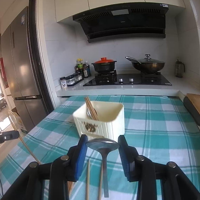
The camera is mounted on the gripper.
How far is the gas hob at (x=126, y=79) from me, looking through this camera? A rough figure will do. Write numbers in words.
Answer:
ninety-four centimetres
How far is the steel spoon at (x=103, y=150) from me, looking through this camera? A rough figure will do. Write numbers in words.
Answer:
twelve centimetres
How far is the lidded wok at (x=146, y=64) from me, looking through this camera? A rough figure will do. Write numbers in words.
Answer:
seventy-eight centimetres
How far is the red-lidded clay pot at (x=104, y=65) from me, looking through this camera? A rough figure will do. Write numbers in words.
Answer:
ninety-seven centimetres
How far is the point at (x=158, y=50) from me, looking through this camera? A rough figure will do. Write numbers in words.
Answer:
one hundred centimetres
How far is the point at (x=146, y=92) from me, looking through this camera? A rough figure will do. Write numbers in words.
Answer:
seventy centimetres
